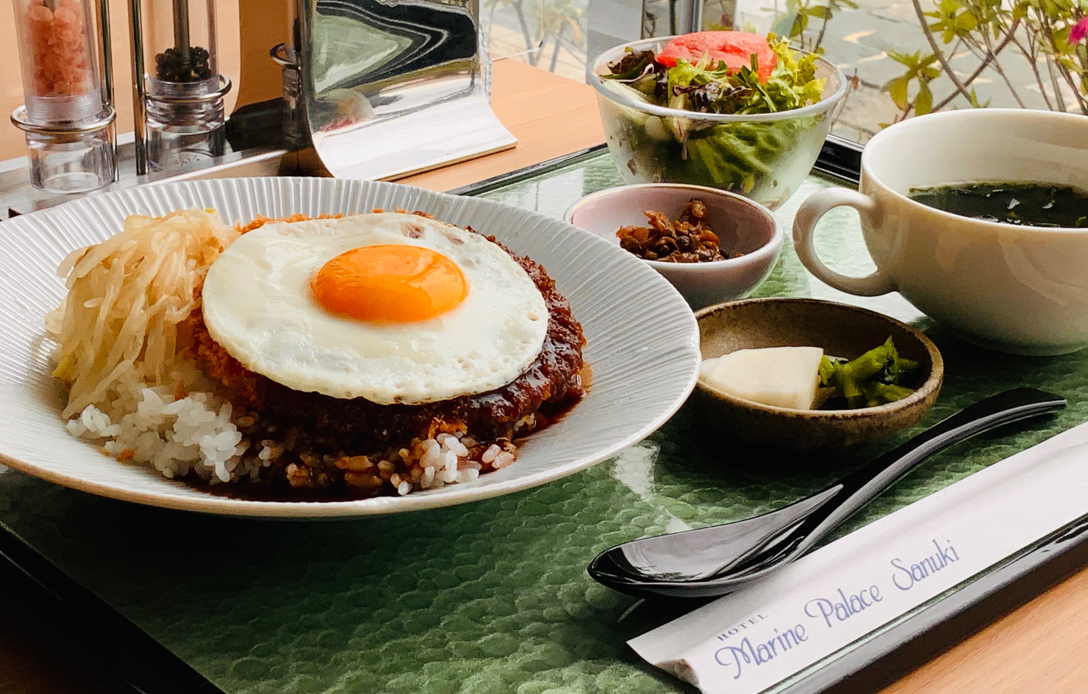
Which is further into the scene, the fried egg or the small pink bowl near (722, 218)?
Answer: the small pink bowl
The black spoon — depth?
Answer: 52.8 centimetres
What is the distance between the camera and the brown ceramic dish?
Answer: 62.5 centimetres
Say which is nearer to the lens: the surface at (993, 295) or the surface at (238, 141).
Answer: the surface at (993, 295)
What's the range from the camera to the glass salad bowl near (713, 136)?
Answer: 72.5 centimetres
What distance is the surface at (80, 66) from the camera at?
Answer: 71.1 centimetres
Give me the range from the camera to the surface at (320, 549).
Answer: 51.4 centimetres
